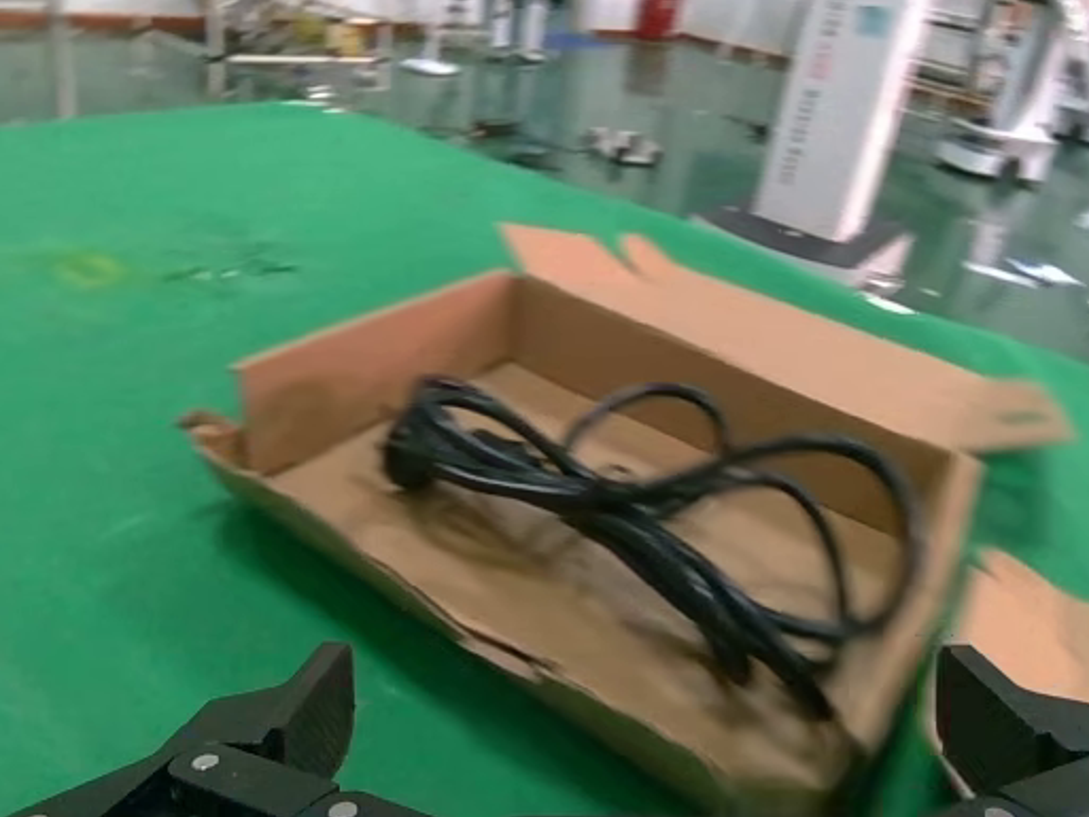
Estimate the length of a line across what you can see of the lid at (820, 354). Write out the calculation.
Actual size ≈ 29.8 cm
Edges: (508, 239), (1056, 441)
Size in pixels = sqrt((1056 - 508)^2 + (441 - 239)^2) = 584 px
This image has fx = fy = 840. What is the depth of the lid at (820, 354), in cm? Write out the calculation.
Distance from the camera = focal length * actual size / size in pixels = 840 * 29.8 / 584 = 42.9 cm
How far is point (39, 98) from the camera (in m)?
3.518
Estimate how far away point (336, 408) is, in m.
0.364
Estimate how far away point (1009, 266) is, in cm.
346.5
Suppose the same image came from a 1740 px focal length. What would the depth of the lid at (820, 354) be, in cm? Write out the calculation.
Distance from the camera = focal length * actual size / size in pixels = 1740 * 29.8 / 584 = 88.8 cm
